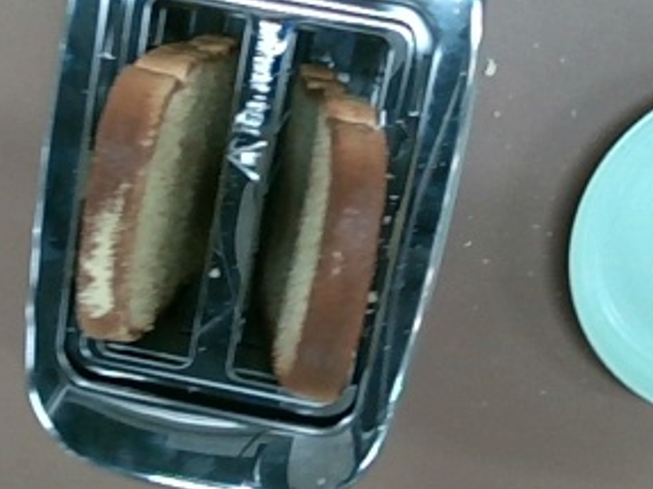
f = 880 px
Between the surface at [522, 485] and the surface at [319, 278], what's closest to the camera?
The surface at [319, 278].

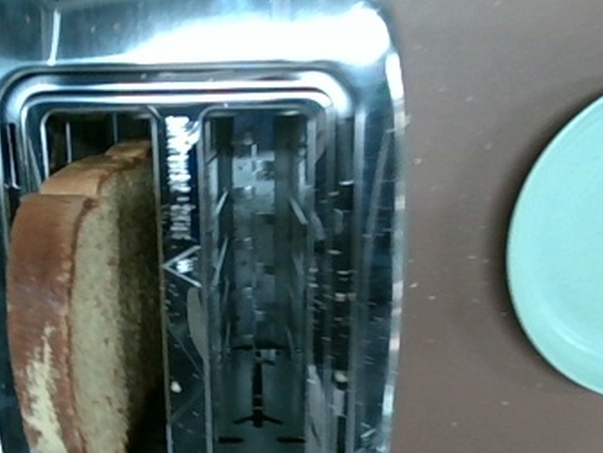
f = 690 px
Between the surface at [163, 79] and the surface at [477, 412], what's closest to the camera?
The surface at [163, 79].

